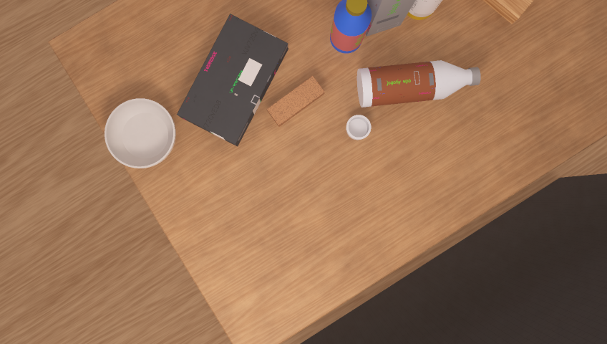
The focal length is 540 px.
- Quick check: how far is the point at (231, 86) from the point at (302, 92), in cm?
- 12 cm
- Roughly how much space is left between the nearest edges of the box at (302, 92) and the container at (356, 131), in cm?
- 6 cm
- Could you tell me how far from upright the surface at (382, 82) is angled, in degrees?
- 90°
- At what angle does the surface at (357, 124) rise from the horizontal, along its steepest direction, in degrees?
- 0°
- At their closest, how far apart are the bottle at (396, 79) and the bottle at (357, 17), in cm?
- 4 cm
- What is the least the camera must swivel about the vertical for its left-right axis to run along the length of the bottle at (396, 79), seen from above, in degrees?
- 6°
